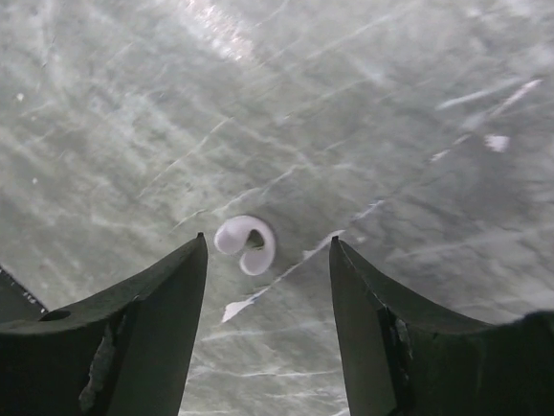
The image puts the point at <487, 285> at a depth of 0.148 m.
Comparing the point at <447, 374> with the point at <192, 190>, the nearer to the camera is the point at <447, 374>.
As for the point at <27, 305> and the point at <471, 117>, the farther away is the point at <27, 305>.
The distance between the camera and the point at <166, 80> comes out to 0.155 m.
